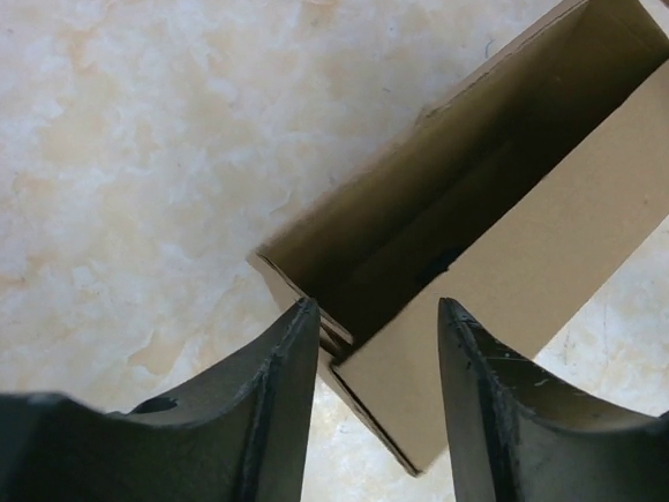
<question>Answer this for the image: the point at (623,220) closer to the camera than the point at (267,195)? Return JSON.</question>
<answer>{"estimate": true}</answer>
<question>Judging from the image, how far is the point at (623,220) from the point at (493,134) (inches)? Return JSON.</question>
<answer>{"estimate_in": 5.6}</answer>
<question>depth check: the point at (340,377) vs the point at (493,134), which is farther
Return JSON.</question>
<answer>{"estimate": "point at (493,134)"}</answer>
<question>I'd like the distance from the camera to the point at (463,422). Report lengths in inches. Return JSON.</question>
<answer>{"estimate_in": 3.8}</answer>
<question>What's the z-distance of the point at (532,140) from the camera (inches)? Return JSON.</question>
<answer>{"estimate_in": 14.9}</answer>
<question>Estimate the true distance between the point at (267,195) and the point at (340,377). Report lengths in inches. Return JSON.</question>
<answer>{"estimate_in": 9.3}</answer>
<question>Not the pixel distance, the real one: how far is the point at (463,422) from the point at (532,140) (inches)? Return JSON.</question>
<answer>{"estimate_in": 13.1}</answer>
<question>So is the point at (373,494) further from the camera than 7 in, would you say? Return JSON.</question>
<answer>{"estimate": true}</answer>
